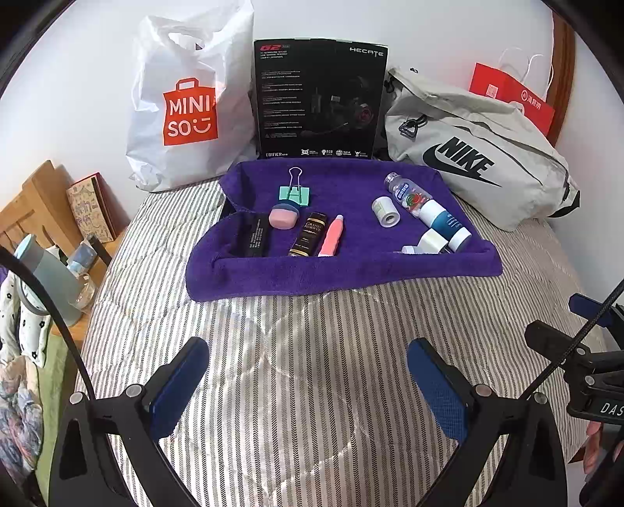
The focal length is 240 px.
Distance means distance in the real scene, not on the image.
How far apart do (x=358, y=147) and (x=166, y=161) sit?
1.096ft

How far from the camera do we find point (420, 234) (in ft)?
0.97

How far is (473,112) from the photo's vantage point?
27.2cm

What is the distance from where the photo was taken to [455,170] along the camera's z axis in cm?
31.8

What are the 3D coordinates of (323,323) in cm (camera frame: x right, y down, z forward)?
(1.4, 5.1, 22.6)

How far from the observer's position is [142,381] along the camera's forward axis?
7.05 inches

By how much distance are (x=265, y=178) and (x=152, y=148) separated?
20.0 cm

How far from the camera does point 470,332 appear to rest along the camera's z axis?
21.4cm

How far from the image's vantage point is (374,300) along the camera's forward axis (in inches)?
9.54

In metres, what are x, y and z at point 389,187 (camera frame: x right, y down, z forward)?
(0.123, -0.126, 0.335)

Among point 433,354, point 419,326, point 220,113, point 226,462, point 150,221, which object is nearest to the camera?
point 433,354

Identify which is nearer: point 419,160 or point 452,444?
point 452,444

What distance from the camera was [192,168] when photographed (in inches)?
12.95

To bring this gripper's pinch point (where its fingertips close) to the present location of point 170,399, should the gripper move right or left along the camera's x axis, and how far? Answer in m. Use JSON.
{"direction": "left", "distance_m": 0.050}

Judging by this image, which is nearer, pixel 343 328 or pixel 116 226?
pixel 343 328

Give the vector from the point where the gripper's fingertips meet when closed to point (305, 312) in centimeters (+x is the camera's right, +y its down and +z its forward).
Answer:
(-0.2, 0.7, 10.3)

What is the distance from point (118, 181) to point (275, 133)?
1.551 ft

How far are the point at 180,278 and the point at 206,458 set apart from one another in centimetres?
19.8

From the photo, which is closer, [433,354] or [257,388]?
[433,354]

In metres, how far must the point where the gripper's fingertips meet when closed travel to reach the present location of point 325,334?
0.09

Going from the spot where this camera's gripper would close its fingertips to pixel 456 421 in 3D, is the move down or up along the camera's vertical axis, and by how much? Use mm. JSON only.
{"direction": "down", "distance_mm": 16}

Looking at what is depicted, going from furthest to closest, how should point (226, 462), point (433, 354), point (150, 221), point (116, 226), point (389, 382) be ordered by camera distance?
point (116, 226)
point (150, 221)
point (389, 382)
point (226, 462)
point (433, 354)

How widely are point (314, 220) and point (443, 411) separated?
0.26 m

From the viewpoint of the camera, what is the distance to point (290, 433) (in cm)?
16.2

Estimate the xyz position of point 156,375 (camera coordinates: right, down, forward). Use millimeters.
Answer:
(-58, 40, 71)

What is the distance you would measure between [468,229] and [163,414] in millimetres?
354

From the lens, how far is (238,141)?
342 mm
